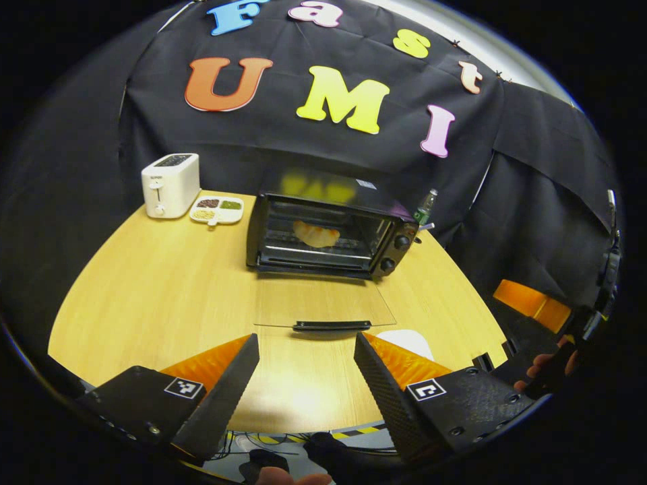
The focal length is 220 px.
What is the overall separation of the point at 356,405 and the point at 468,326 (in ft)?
1.24

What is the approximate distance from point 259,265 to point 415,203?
0.83 m

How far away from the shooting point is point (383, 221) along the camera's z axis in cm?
42.7

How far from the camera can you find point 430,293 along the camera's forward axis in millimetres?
497

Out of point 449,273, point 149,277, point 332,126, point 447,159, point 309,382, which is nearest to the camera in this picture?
point 309,382

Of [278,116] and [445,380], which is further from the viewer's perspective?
[278,116]

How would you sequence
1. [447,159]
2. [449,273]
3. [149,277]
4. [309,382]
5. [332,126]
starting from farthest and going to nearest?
[447,159]
[332,126]
[449,273]
[149,277]
[309,382]

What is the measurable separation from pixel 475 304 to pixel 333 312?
0.46 metres

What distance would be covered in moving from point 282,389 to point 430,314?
36.9cm

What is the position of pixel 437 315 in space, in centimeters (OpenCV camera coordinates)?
(27.2, 19.4, 43.3)

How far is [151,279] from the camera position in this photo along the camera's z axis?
11.88 inches

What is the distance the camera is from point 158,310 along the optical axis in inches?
10.29

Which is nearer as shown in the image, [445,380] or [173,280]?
[445,380]

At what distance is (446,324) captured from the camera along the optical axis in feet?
1.36

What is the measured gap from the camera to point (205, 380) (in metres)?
0.07

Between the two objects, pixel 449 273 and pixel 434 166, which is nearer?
pixel 449 273

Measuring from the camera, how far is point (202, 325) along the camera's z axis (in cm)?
27.6

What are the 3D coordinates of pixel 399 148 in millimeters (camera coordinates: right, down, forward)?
(327, -449, 790)

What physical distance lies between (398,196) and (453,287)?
54.2 cm

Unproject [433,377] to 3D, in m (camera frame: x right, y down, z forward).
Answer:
(0.056, 0.076, 0.077)

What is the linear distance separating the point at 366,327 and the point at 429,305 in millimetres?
225

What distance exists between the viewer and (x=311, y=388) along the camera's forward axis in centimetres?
24.2

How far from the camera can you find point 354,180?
1.704ft
